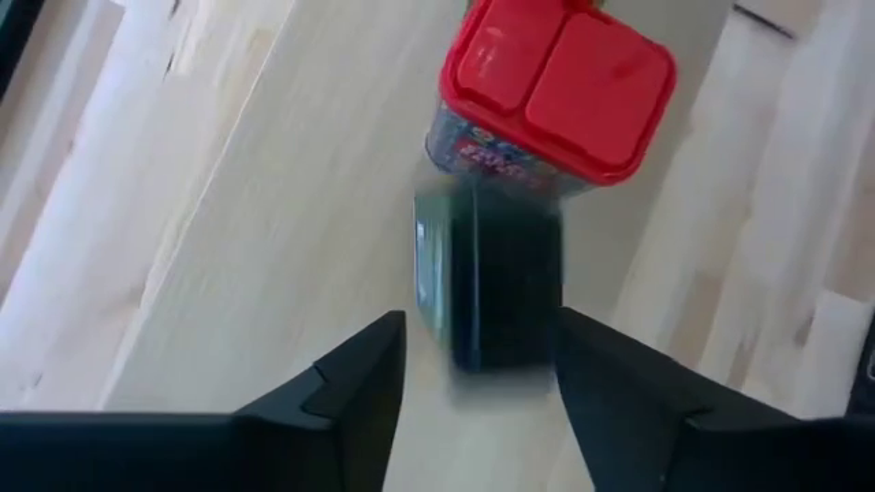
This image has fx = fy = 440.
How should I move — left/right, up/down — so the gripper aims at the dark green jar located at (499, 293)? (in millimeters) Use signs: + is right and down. 6, -4
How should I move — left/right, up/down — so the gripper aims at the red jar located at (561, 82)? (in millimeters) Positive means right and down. 25, -57
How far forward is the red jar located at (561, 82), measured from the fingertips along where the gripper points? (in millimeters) 41
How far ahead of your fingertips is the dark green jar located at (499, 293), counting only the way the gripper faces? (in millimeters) 10
